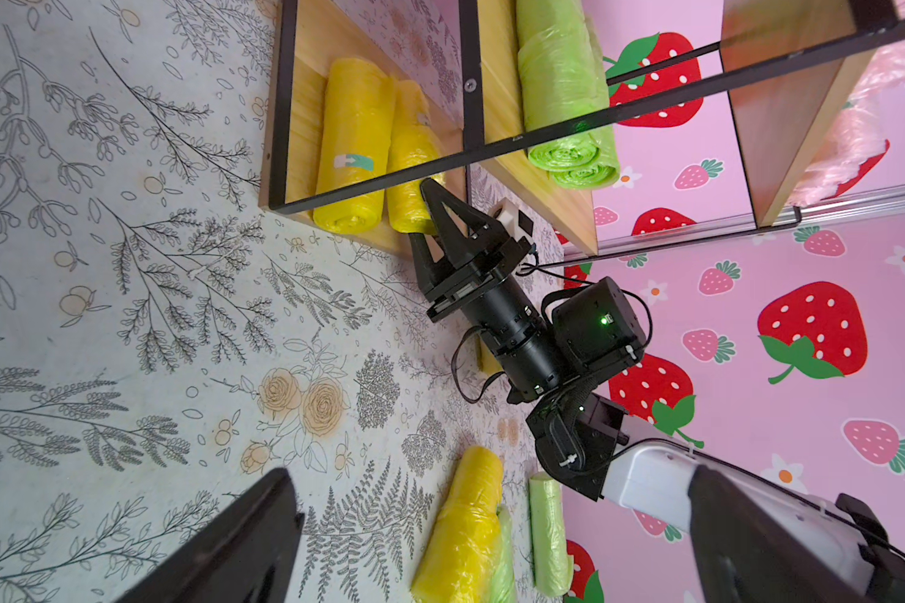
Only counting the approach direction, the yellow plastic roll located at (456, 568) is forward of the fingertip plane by 14.0 cm.
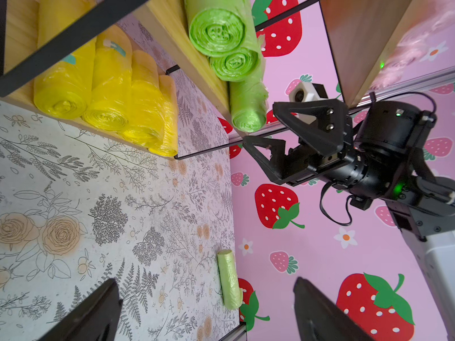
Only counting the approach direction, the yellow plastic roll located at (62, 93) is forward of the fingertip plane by 12.9 cm.
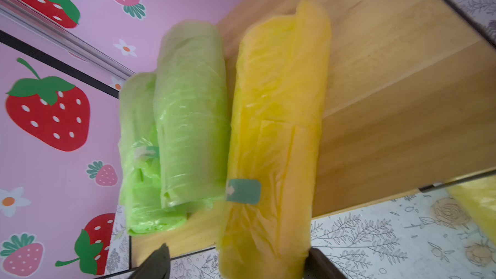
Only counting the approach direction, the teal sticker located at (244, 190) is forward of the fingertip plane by 1.6 cm.
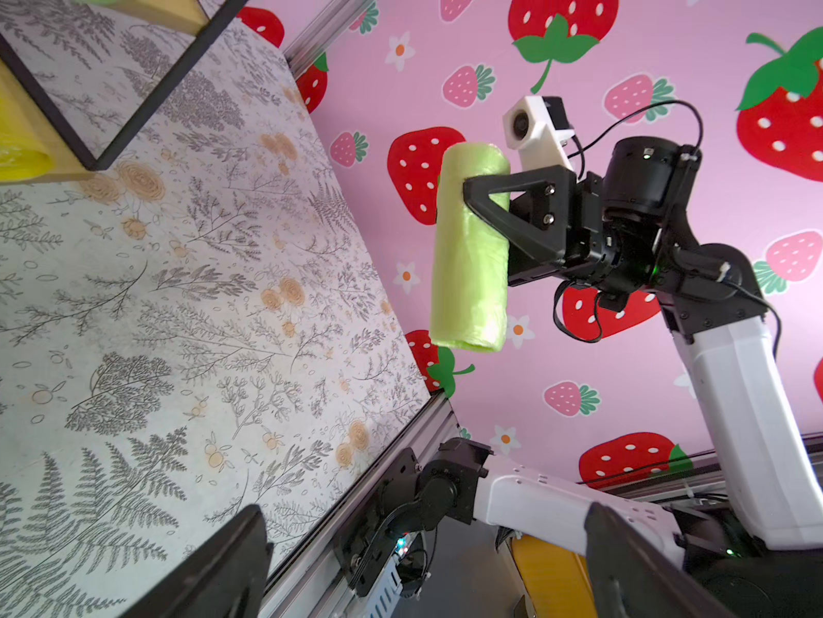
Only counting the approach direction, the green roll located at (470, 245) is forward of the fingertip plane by 17.0 cm.
